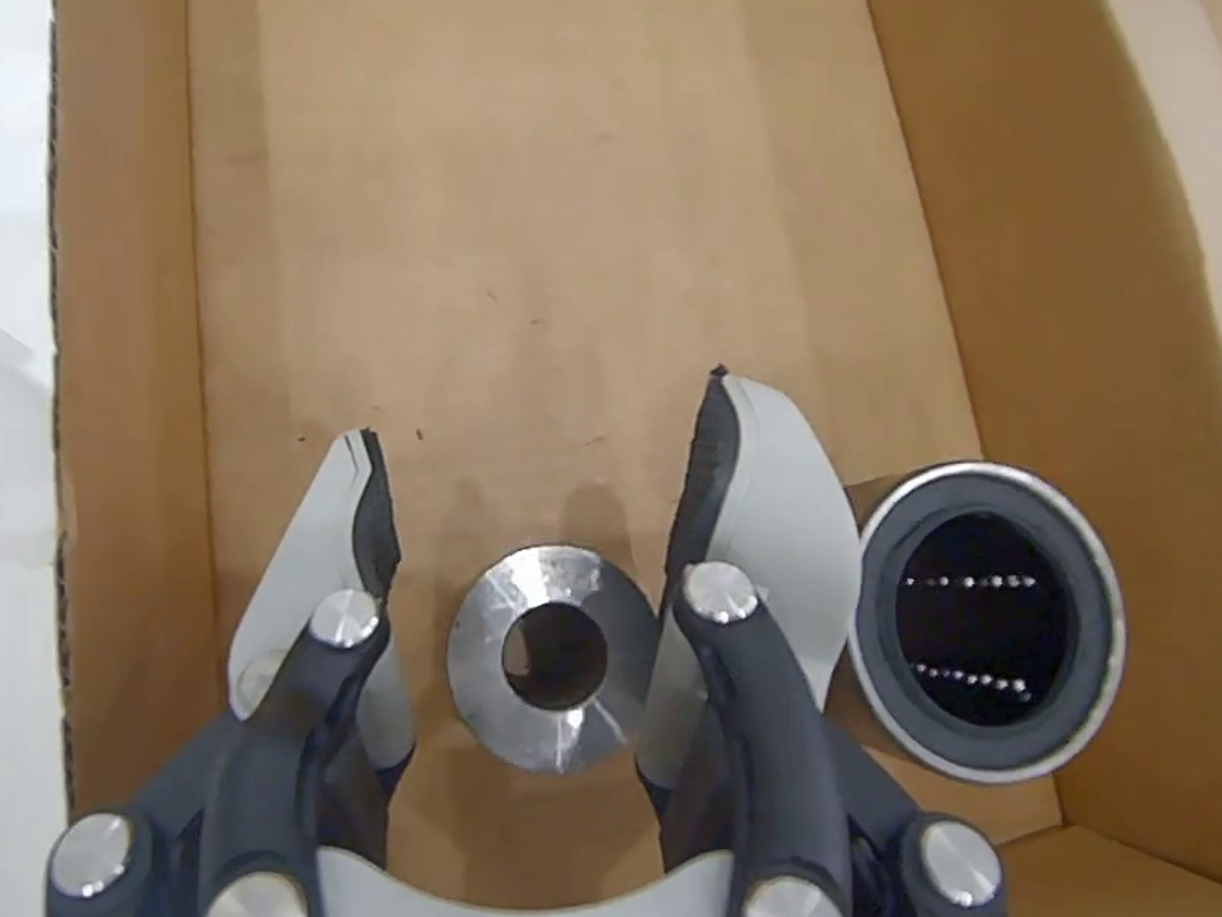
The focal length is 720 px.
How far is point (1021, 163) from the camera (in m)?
0.176
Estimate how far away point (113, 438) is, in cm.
12.4
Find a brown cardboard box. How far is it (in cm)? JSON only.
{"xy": [452, 140], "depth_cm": 19.4}
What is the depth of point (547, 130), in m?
0.198
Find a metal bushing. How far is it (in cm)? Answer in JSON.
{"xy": [986, 637], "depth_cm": 12.7}
